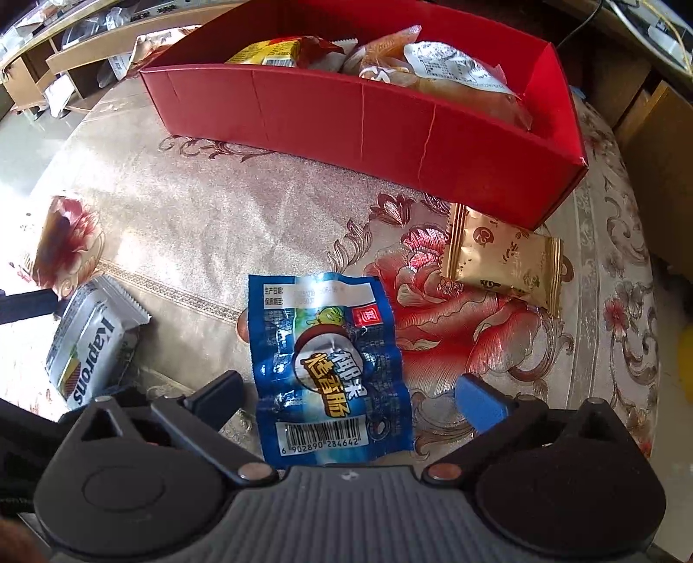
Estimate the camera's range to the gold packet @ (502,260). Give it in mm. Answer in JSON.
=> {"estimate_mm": 159}
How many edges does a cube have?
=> A cube has twelve edges.
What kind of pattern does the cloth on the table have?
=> It has a floral pattern with large blooms and curling scrollwork.
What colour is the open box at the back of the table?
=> The open box is red.
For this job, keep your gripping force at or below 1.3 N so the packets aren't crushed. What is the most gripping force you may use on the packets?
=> 1.3 N at most.
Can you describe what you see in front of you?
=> I see a table covered with a patterned cloth, with several small wrapped packets lying on it. One packet sits between my gripper's fingers, and an open box holding more packets is at the far side of the table.
